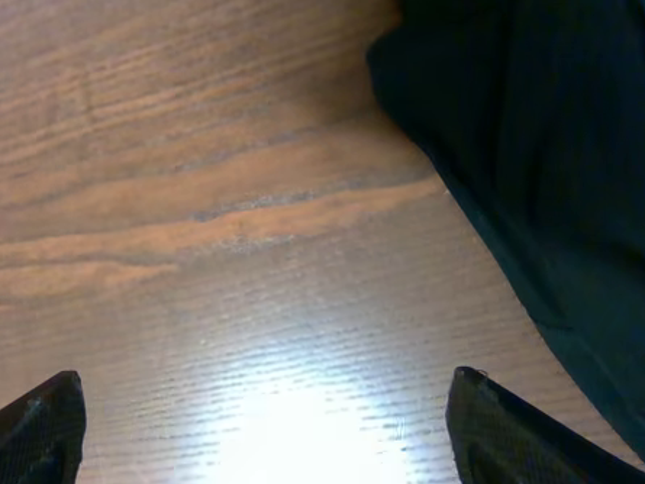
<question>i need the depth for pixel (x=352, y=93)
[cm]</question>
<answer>21.7cm</answer>
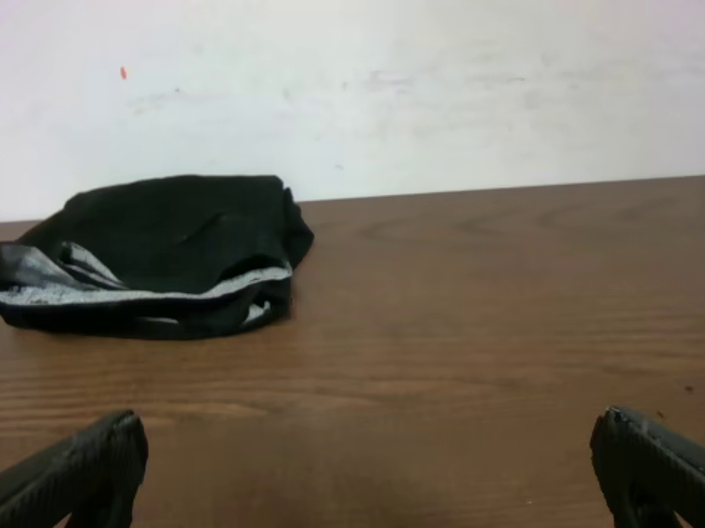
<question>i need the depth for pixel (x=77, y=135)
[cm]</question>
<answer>55.8cm</answer>
